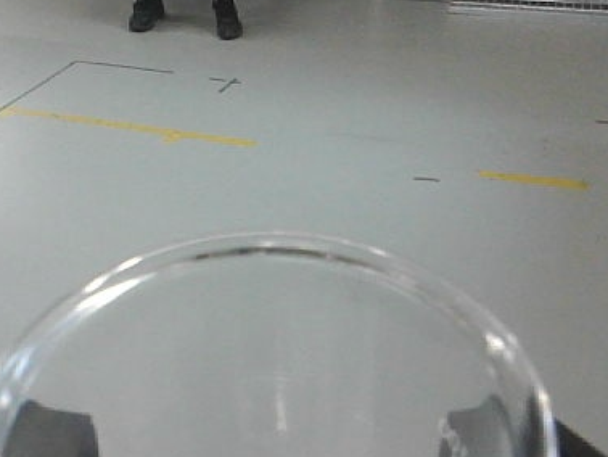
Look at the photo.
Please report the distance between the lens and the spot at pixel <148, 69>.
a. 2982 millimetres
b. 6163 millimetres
a
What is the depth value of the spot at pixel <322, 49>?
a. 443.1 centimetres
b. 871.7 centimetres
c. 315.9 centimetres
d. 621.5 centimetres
c
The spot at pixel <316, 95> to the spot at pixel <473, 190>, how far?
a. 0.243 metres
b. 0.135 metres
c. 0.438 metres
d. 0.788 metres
d
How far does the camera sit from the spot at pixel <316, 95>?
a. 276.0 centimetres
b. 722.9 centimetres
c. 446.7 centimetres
a
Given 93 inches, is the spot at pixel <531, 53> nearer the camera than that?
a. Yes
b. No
b
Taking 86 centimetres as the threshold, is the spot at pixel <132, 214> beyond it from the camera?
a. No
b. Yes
b
